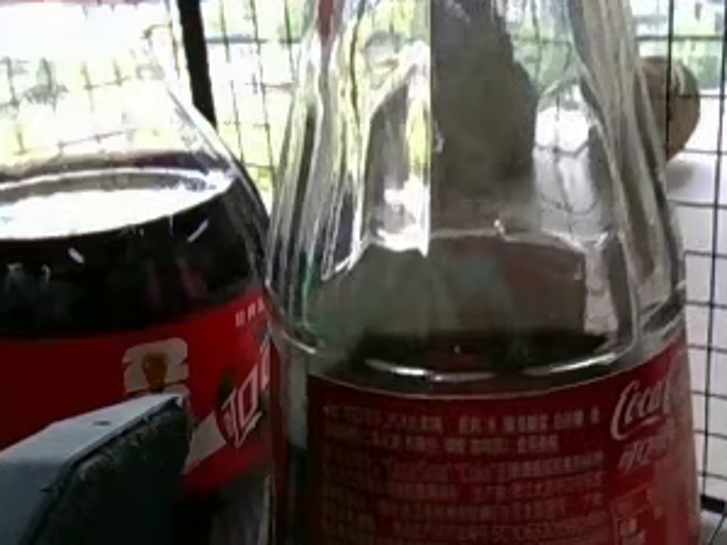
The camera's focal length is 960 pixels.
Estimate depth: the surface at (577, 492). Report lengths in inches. 3.6
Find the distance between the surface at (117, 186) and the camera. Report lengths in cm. 15.0
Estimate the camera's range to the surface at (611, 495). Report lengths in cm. 9.2
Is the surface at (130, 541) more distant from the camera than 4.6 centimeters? Yes.
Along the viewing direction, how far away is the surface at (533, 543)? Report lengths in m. 0.091
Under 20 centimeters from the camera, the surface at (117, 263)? Yes.
